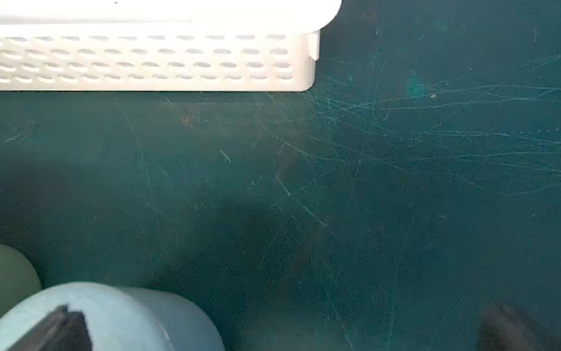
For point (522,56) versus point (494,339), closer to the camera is point (494,339).
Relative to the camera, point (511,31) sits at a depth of 27.0 cm.
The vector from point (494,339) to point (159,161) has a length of 21.0 cm.
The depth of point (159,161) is 26.5 cm.
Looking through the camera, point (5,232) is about 26.0 cm away.
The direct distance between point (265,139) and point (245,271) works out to 7.2 cm.
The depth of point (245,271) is 24.5 cm.
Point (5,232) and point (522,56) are 33.4 cm apart.
